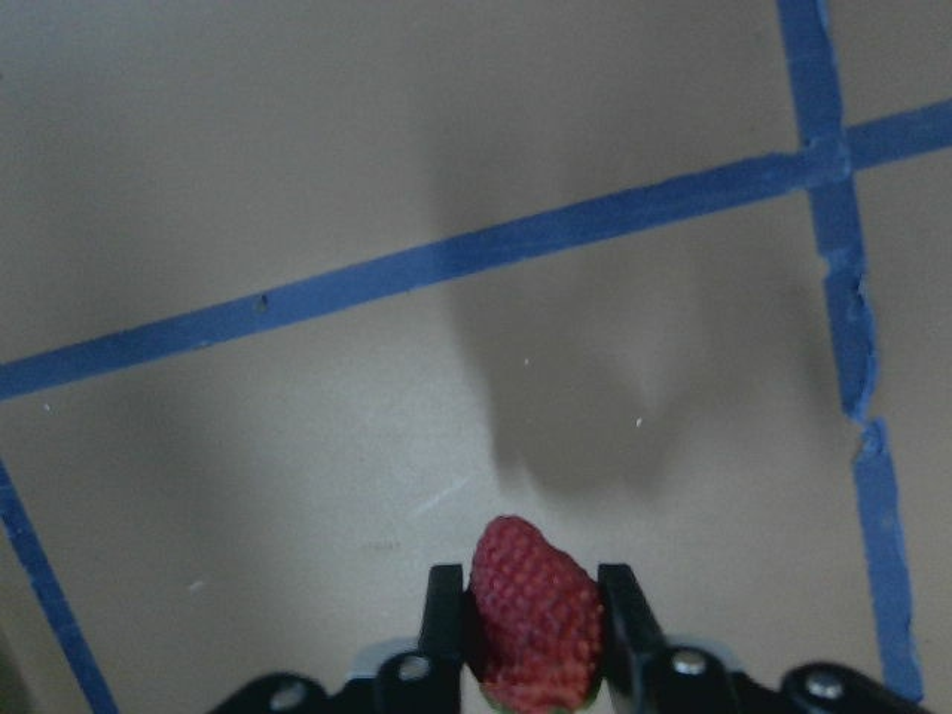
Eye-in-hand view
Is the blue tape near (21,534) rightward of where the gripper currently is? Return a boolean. false
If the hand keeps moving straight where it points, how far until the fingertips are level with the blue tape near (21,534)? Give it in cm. About 4.5 centimeters along the axis.
